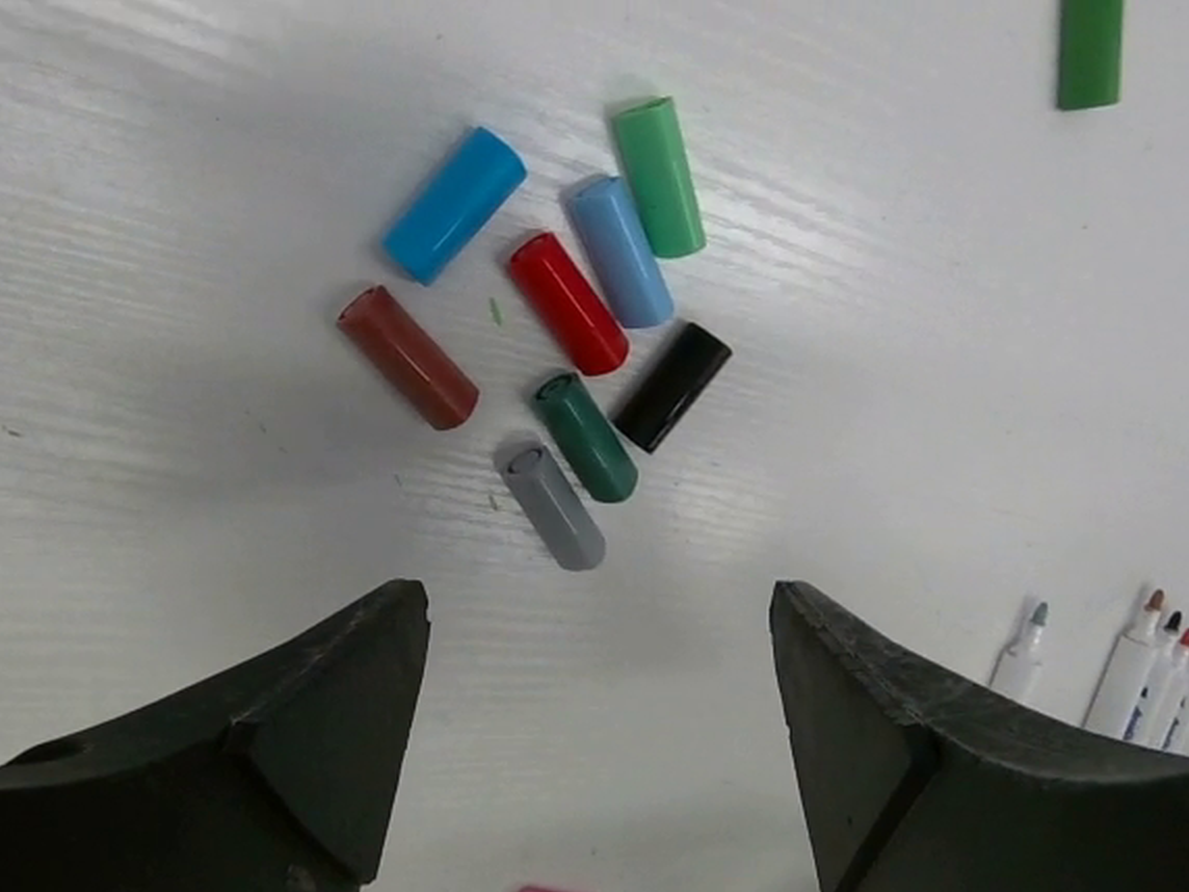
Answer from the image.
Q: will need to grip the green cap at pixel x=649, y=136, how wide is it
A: 12 mm.
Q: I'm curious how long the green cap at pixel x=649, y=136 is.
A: 30 mm.
